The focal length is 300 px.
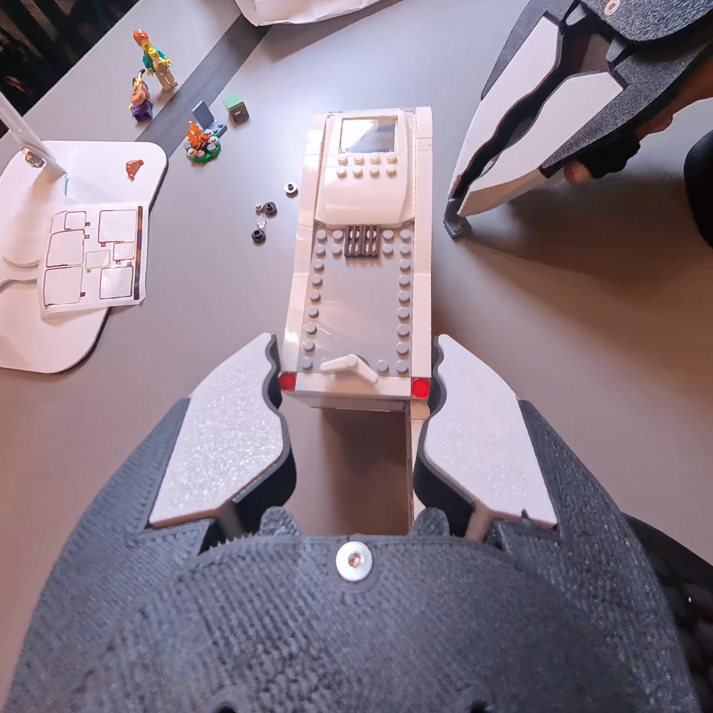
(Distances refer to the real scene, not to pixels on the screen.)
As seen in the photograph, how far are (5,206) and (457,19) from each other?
1.532ft

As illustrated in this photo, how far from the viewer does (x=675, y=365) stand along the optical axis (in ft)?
0.607

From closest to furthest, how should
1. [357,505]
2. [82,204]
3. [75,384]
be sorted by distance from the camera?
1. [357,505]
2. [75,384]
3. [82,204]

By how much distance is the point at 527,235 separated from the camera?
0.221 meters

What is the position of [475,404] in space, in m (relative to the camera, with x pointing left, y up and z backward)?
(-0.035, -0.014, -0.088)

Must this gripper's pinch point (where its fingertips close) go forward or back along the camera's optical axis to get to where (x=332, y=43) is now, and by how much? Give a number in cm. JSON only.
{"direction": "forward", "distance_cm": 16.1}

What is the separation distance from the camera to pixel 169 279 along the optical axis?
0.242 m

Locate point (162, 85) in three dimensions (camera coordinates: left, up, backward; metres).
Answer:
(0.200, 0.279, -0.308)

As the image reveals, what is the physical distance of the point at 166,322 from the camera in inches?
9.09

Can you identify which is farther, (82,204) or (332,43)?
(332,43)

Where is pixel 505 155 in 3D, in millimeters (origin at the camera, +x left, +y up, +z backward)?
(-89, 120, -179)

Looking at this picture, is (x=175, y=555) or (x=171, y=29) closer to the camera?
(x=175, y=555)

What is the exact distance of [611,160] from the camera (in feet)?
0.538

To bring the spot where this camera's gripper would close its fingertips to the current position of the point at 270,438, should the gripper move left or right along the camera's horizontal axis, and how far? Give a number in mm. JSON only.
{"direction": "left", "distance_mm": 22}

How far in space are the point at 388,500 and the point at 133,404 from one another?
19.0 centimetres

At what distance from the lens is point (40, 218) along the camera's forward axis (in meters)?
0.259

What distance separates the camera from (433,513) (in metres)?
0.060

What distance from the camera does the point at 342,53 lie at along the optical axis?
0.984ft

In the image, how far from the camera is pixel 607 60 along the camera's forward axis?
0.141 m

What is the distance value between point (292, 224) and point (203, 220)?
80 millimetres

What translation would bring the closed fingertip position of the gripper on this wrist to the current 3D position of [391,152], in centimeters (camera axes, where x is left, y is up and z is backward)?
(-1.8, 9.2, -0.4)

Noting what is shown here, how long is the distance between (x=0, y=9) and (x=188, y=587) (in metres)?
2.303

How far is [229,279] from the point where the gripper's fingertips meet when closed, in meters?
0.146

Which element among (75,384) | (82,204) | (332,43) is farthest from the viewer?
(332,43)

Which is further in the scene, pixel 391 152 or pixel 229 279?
pixel 229 279

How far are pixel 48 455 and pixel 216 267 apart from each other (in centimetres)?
17.7

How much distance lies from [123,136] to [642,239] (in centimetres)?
46.0
